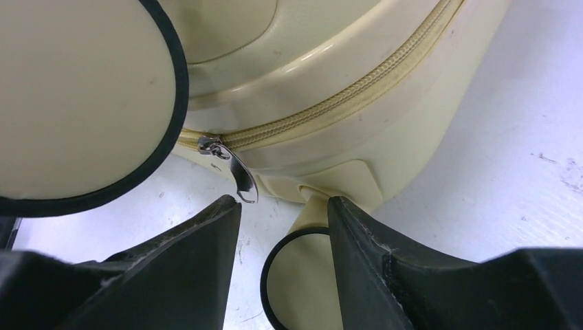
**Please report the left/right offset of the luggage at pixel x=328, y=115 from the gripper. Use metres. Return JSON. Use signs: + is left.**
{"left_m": -0.018}

